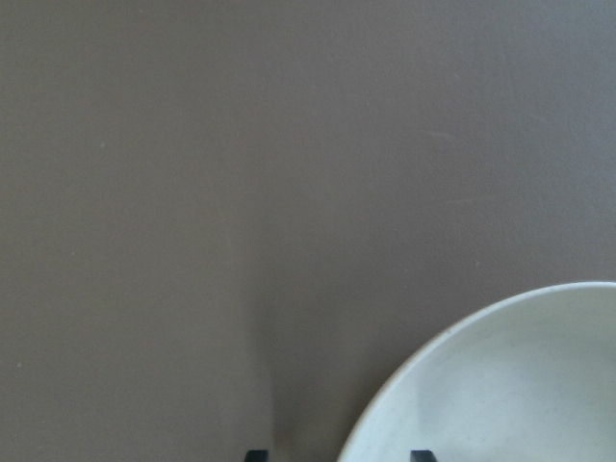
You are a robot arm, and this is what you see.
<question>So how far is the spot at (x=397, y=380) from the spot at (x=261, y=185) (inches)?</question>
<answer>4 inches.</answer>
<question>distance from the spot at (x=199, y=221) to the spot at (x=386, y=350) (inches)?</question>
<answer>3 inches.</answer>
<question>Compute the depth of the spot at (x=602, y=346) in camera coordinates. In inches, please.</question>
<answer>7 inches.</answer>
<question>Give me the range from the camera to the spot at (x=35, y=424). In inches, please.</question>
<answer>6 inches.</answer>
<question>Estimate the distance that separates the spot at (x=467, y=202) and the spot at (x=35, y=424). In inches, please.</question>
<answer>7 inches.</answer>
<question>Checking: how far is the spot at (x=261, y=185) from my camera right now (inches)?</question>
<answer>7 inches.</answer>
<question>What's the range from the camera to the spot at (x=467, y=202) (inches)?</question>
<answer>7 inches.</answer>
